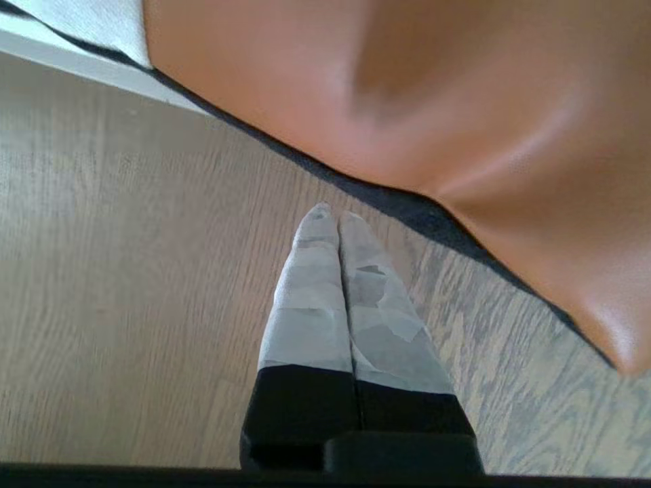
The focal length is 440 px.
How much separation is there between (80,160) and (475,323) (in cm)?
31.8

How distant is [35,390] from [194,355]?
6.87 inches

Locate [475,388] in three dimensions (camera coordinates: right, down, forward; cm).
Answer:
(11.1, 10.8, 33.3)

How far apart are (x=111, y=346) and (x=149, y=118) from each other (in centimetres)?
19.7

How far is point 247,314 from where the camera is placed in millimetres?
339

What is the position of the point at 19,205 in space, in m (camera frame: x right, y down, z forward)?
(-0.251, -0.032, 0.337)

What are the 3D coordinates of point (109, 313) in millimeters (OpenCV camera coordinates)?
(-183, 59, 354)

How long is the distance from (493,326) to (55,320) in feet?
1.177

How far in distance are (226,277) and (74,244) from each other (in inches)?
5.17

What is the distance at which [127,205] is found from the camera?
12.81 inches

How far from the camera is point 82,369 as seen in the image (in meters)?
0.374

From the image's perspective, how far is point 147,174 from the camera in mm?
317

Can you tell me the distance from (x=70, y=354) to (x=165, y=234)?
15.6 centimetres

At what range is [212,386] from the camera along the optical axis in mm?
362

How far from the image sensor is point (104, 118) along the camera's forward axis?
30.9 centimetres

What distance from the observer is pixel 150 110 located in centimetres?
30.3

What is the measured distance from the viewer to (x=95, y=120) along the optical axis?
310mm

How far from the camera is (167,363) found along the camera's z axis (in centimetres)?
36.1
